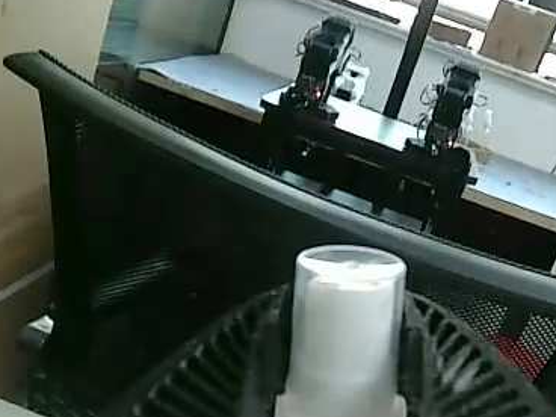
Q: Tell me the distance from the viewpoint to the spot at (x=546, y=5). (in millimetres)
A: Approximately 1951 millimetres.
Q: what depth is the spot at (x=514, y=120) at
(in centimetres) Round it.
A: 197 centimetres.
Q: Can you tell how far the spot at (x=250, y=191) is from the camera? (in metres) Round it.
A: Somewhere near 0.53 metres.
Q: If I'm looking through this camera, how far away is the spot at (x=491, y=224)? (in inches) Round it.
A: Roughly 60 inches.
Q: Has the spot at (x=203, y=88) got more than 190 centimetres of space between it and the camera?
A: no
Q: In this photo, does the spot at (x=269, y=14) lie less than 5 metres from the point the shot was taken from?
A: yes
